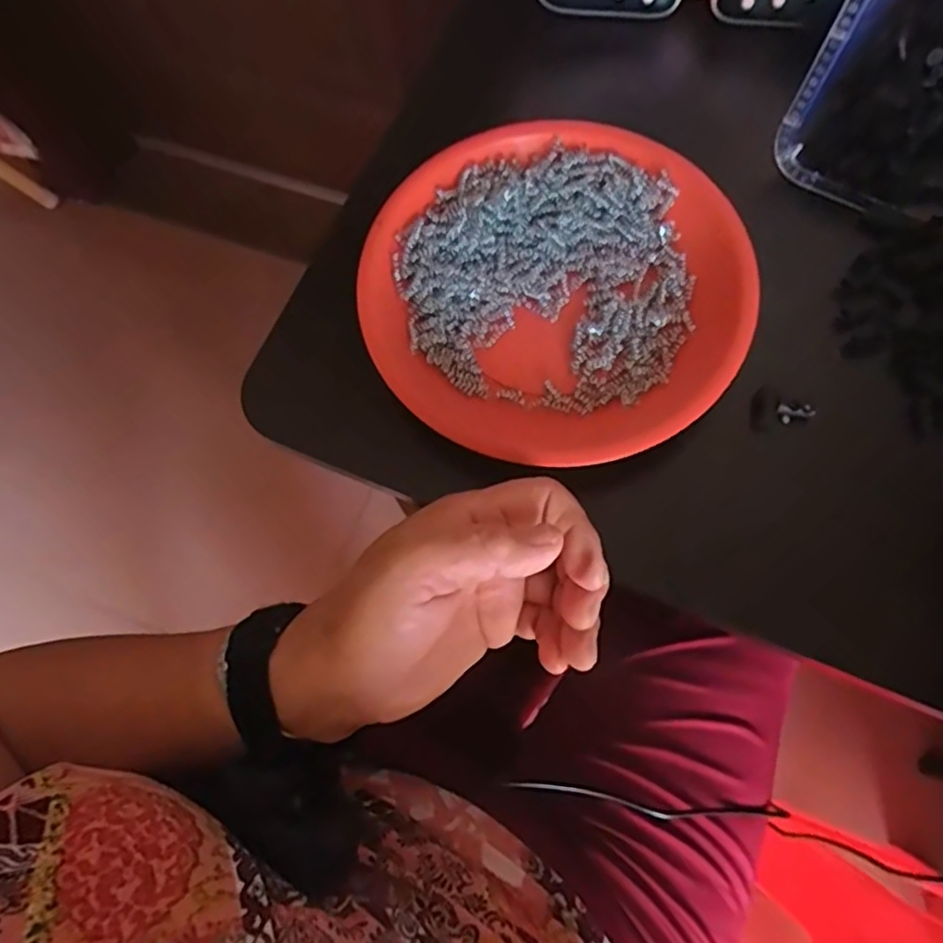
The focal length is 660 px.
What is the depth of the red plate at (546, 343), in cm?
34.2
